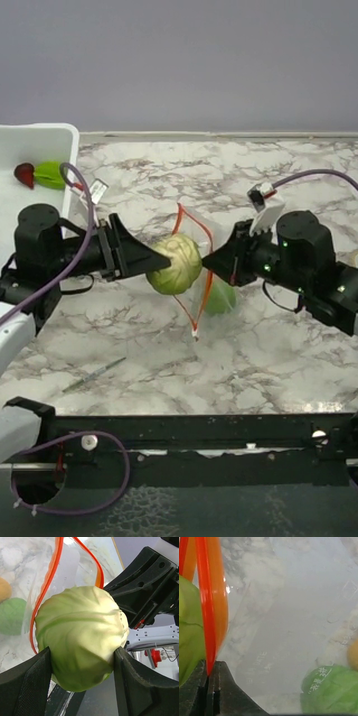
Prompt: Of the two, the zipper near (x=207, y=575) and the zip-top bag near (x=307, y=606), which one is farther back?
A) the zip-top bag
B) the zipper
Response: A)

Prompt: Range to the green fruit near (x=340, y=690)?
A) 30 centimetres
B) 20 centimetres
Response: A)

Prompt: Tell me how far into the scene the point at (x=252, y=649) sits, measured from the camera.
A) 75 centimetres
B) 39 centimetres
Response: B)

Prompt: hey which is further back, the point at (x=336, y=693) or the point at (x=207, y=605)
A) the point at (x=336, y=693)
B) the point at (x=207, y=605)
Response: A)

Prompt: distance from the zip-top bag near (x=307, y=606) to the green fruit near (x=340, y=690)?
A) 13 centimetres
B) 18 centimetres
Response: A)

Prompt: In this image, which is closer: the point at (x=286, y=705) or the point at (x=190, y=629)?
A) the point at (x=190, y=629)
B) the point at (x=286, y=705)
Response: A)

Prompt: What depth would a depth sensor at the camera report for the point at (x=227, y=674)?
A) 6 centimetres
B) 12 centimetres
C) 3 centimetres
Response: B)

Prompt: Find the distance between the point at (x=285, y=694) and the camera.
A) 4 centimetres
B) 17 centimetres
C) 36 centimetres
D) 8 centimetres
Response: C)

